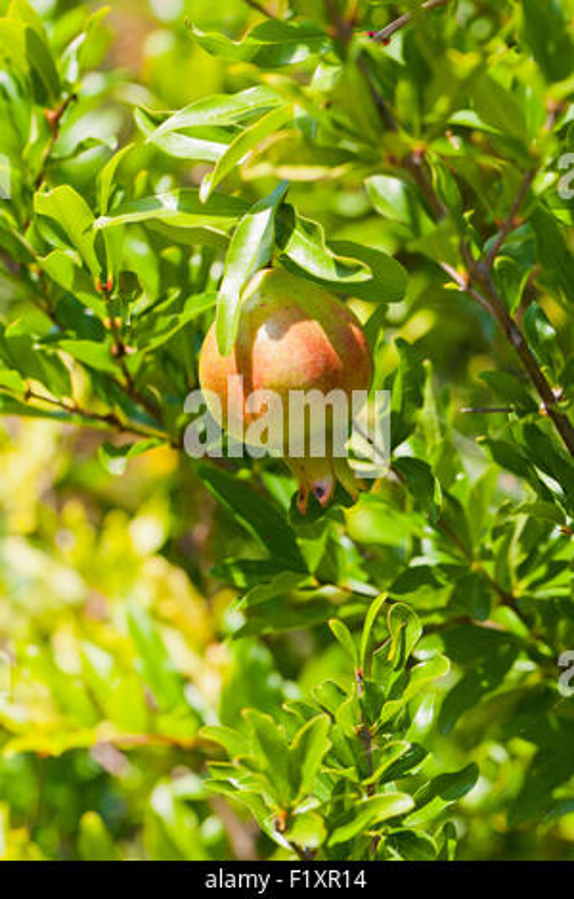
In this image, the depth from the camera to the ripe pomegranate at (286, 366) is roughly 56.2cm.
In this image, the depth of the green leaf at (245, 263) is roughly 55.1cm.
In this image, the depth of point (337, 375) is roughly 56.6cm.
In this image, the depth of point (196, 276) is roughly 72.2cm.
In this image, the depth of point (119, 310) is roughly 65.6cm.
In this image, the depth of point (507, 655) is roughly 70.3cm.
